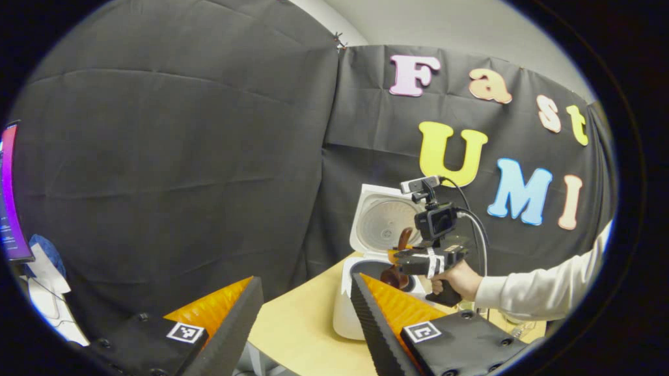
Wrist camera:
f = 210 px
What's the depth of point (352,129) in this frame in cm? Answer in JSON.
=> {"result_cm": 114.5}
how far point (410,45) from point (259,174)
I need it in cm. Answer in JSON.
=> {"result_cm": 127.3}
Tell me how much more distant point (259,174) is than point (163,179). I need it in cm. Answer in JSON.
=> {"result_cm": 35.4}
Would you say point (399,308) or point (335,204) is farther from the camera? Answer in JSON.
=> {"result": "point (335,204)"}
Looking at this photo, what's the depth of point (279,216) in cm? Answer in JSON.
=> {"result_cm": 101.5}
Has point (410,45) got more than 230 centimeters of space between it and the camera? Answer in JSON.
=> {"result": false}
